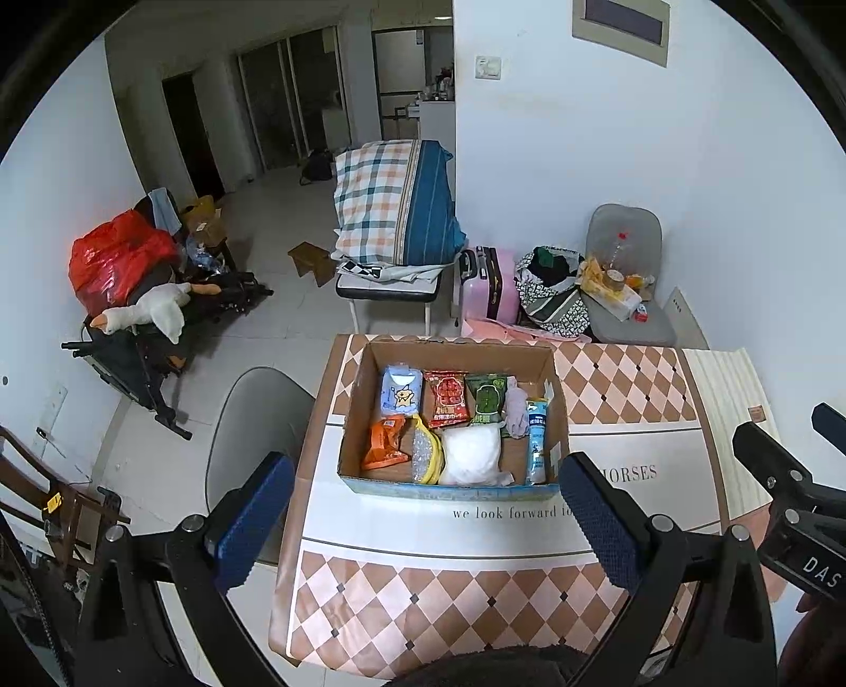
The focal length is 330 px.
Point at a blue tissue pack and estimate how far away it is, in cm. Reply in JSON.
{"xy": [400, 392], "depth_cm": 59.1}
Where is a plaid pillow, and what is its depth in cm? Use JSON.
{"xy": [394, 209], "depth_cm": 116.5}
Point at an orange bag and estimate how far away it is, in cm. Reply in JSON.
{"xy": [384, 449], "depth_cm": 50.5}
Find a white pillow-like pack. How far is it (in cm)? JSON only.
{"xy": [470, 454], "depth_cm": 48.3}
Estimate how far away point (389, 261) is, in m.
1.244
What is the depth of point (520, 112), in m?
0.868
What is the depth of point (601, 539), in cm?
7.5
